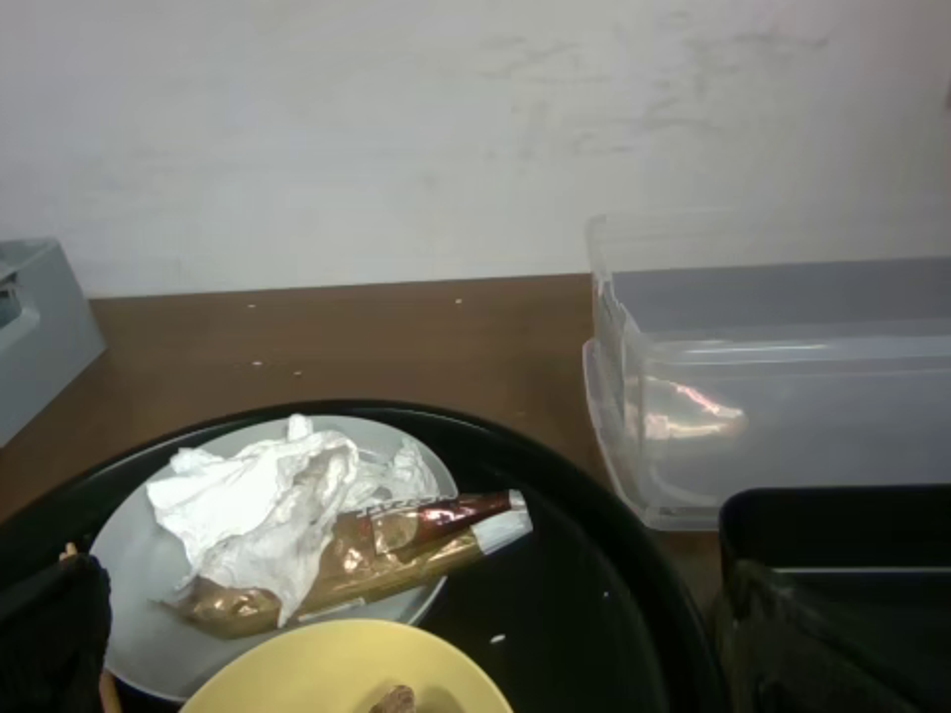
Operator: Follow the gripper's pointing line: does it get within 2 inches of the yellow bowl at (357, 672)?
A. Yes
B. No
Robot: B
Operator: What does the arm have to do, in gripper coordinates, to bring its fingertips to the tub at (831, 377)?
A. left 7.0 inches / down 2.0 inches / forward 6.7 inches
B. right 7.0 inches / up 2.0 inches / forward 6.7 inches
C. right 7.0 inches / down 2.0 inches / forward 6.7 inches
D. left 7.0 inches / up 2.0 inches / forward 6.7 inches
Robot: C
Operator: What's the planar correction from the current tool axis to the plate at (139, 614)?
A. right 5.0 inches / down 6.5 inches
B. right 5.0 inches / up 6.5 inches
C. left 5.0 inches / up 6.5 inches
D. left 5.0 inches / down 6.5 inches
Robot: D
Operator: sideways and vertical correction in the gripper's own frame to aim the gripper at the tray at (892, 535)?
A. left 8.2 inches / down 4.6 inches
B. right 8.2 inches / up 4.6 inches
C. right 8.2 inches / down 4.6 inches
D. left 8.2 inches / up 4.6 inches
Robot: C
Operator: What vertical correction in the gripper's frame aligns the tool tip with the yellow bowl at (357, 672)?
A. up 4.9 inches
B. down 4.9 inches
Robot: B
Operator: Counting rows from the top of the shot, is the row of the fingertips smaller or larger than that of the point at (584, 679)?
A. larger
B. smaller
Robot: B
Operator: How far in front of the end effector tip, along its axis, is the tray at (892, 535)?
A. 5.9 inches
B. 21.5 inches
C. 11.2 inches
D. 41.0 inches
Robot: A
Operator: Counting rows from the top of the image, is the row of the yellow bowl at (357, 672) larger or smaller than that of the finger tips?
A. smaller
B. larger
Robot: B
